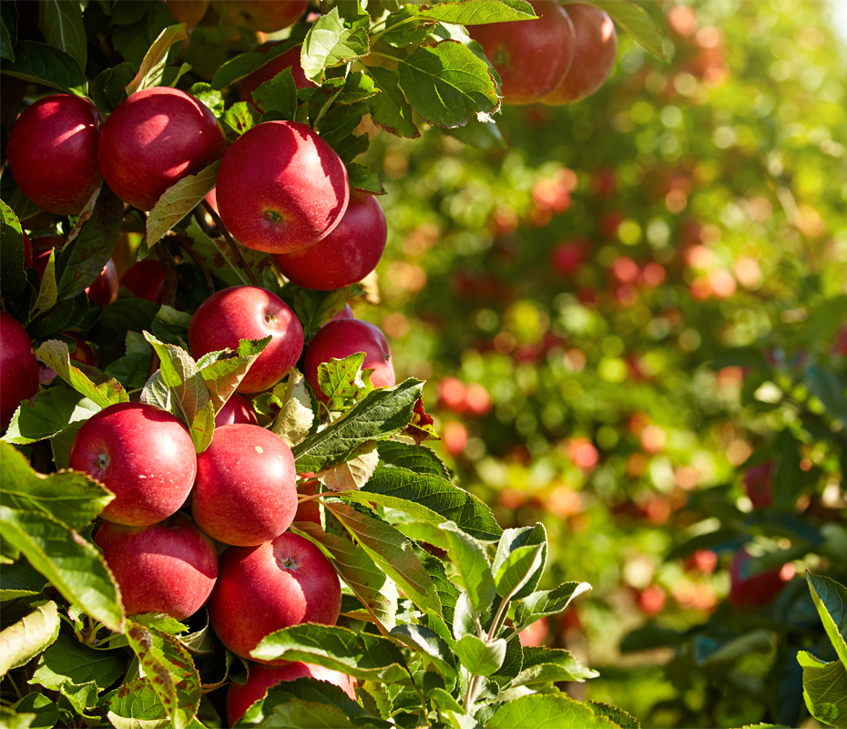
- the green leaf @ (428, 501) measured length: 9 cm
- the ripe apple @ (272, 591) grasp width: 7 cm
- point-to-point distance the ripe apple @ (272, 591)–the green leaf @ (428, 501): 10 cm
